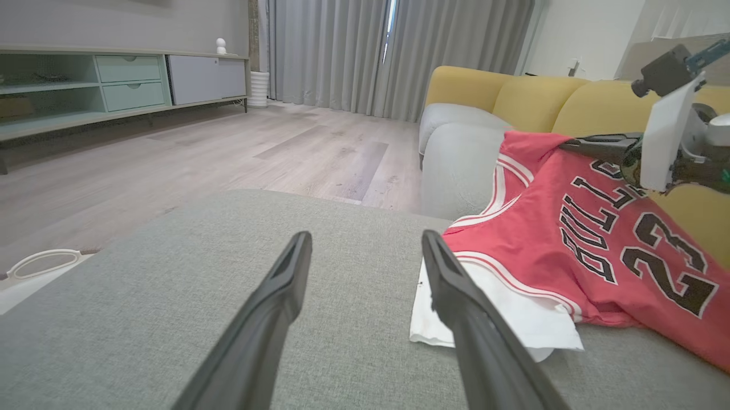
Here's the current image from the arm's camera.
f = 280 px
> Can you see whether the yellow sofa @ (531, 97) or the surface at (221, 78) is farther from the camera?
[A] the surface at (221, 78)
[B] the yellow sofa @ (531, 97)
A
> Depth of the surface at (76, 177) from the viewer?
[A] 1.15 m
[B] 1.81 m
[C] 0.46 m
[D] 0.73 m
A
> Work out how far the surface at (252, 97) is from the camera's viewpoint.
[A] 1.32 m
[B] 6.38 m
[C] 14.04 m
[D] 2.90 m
D
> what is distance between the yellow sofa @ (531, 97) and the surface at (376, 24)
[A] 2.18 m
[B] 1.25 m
A
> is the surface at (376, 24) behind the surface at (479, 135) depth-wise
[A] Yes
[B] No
A
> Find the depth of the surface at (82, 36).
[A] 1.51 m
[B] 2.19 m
A
